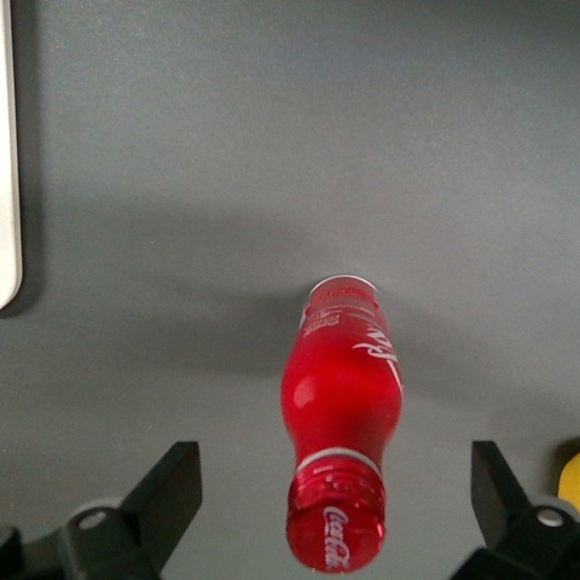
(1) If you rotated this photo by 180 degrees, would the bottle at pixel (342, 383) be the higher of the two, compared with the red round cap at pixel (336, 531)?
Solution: no
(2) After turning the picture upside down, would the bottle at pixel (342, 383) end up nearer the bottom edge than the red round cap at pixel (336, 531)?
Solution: yes
